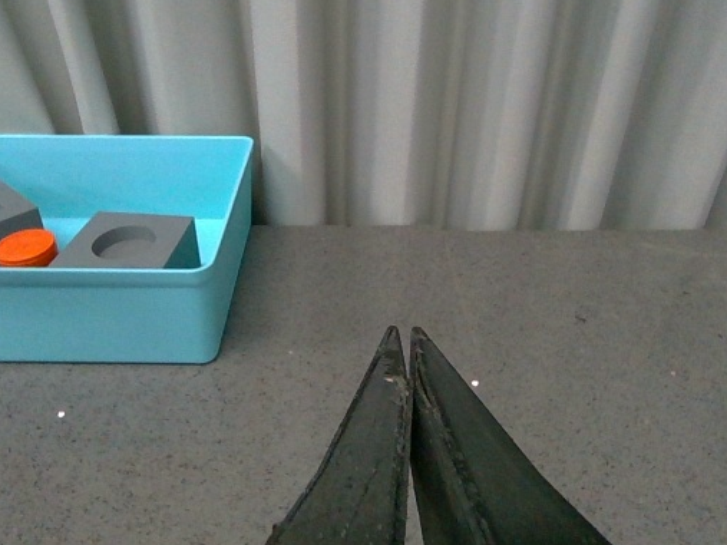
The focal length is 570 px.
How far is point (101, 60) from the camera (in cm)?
58.5
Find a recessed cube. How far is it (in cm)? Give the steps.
Position in the image: (116, 241)
Opposite edges: (72, 240), (195, 240)
Span in pixels = 195 - 72 = 123 px
Physical span ≈ 9.9 cm
Depth = focal length * physical span / span in pixels = 570 * 9.9 / 123 = 45.9 cm
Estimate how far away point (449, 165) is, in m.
0.65
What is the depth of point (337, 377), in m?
0.45
